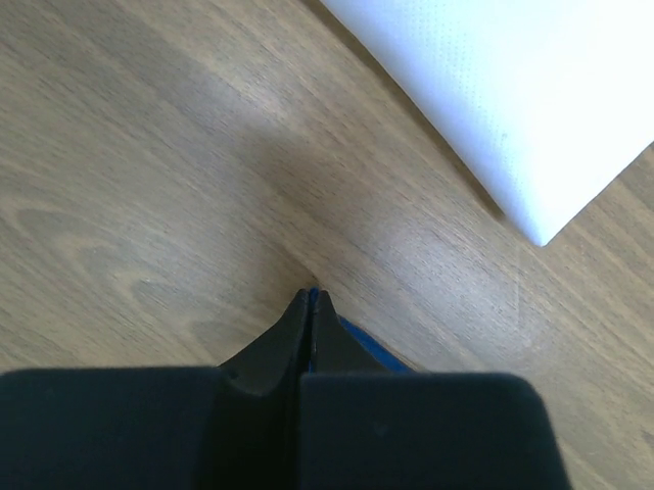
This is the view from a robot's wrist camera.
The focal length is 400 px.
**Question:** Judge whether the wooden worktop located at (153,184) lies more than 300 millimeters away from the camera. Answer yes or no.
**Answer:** No

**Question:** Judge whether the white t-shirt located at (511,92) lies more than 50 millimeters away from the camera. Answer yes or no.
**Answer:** Yes

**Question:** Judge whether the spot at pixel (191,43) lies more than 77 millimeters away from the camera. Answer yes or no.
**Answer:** Yes

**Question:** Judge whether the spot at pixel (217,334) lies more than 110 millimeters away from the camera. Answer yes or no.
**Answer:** Yes

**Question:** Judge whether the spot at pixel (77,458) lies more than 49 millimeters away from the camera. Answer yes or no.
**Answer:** No

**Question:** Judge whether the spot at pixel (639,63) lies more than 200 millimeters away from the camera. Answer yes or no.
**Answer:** No

